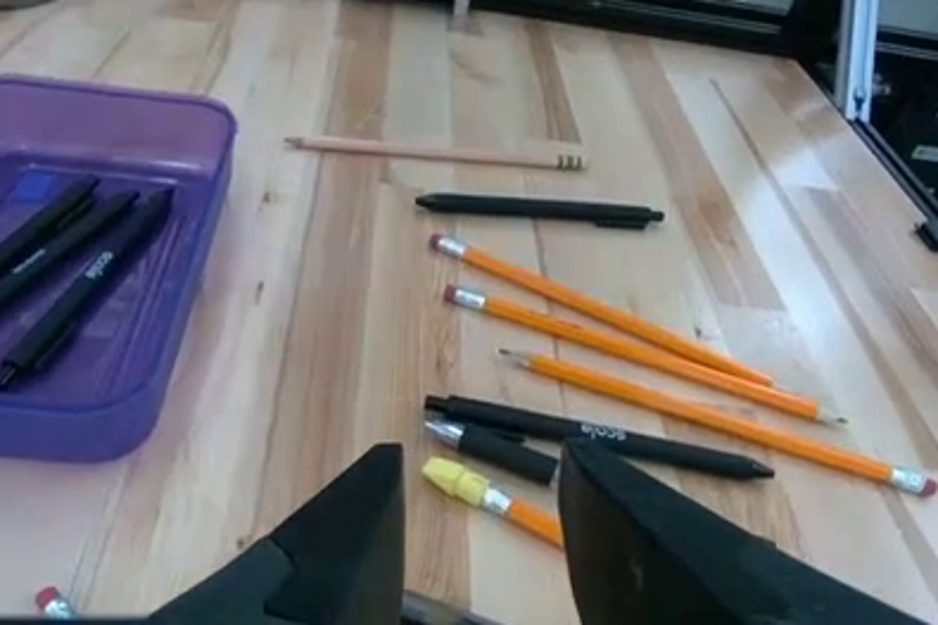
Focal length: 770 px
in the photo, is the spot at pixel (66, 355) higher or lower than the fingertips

The spot at pixel (66, 355) is higher in the photo.

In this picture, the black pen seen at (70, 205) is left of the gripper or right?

Left, judging by the image.

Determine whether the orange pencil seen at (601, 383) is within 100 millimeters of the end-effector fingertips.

Nope

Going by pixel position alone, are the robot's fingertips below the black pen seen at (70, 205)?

Yep.

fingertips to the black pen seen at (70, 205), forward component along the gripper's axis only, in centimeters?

Estimated 26.4 centimeters.

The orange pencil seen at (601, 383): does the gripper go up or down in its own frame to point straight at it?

Go down.

